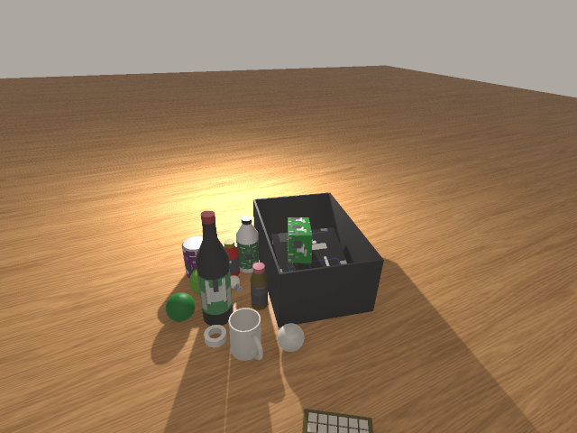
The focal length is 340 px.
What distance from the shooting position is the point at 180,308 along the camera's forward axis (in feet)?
2.693

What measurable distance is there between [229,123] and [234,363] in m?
2.044

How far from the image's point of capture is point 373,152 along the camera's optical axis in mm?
2037

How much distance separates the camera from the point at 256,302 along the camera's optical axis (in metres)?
0.889

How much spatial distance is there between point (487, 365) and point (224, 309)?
0.620 metres

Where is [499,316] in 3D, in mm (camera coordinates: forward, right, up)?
(908, 563, -265)

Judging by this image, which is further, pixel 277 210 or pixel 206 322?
pixel 277 210

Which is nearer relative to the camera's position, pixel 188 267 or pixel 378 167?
pixel 188 267

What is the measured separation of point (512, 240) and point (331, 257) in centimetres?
73.4

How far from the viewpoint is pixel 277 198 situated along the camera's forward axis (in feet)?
3.607

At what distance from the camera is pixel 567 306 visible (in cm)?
94.8

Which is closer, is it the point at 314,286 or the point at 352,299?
the point at 314,286

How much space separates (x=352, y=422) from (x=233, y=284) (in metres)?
0.457

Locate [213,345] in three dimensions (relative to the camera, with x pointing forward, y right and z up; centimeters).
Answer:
(79.3, -17.5, -30.1)

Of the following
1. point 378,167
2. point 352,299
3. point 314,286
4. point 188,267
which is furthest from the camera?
point 378,167

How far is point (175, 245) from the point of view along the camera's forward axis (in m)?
1.144

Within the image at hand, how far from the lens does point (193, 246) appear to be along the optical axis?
3.129ft

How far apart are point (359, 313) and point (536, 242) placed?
79.6 centimetres

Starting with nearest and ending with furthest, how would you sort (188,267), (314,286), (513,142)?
(314,286) < (188,267) < (513,142)

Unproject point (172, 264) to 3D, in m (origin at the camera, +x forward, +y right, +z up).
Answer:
(1.056, -0.359, -0.149)

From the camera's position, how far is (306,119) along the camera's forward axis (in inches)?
104.84

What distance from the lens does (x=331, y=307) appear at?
0.863 meters

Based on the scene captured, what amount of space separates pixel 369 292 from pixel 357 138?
158.6cm
